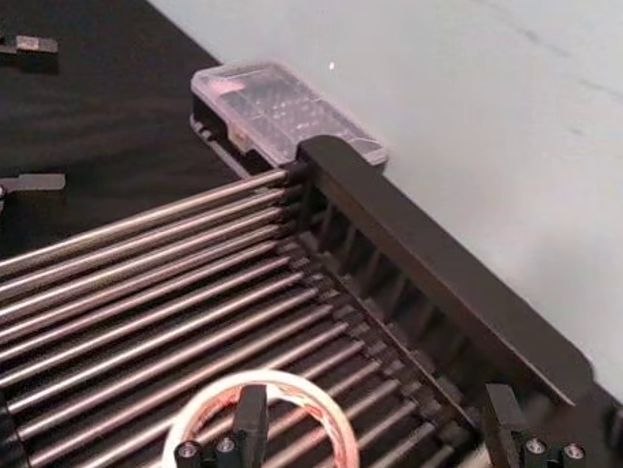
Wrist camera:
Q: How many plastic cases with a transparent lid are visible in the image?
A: One case.
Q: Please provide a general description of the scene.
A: A black rack fitted with a row of parallel metal rods stands on a dark surface, with a pale ring-shaped object resting on the rods. Behind the rack is a plastic case with a clear lid, next to a pale, plain surface. Dark gripper parts are visible along the lower edge of the image.
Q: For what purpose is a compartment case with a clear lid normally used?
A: It is normally used to store and organize small items.
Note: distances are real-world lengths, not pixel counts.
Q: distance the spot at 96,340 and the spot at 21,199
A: Around 9.5 cm, point to point.
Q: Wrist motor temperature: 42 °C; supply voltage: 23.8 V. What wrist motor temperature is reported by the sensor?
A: The reported wrist motor temperature is 42 °C.
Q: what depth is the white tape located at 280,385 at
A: Around 29.1 cm.
